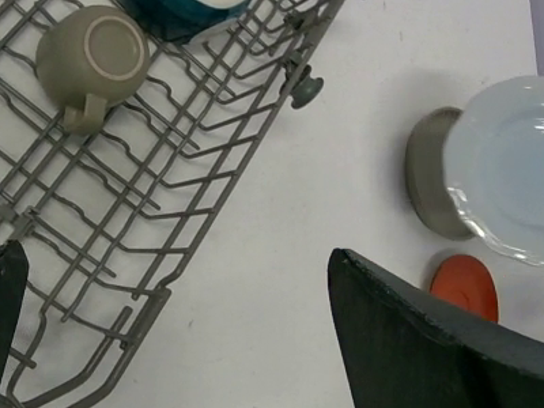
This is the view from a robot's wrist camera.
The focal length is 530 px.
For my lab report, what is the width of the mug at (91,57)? About 73 mm.
